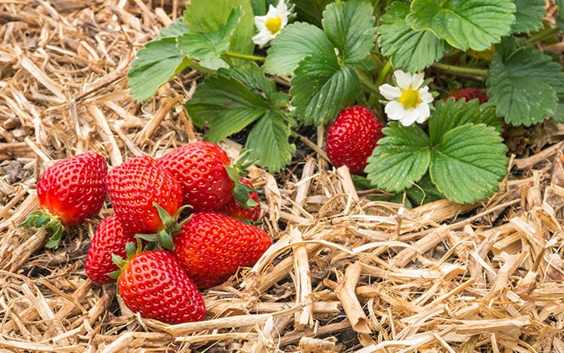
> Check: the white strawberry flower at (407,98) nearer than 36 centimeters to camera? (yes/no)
No.
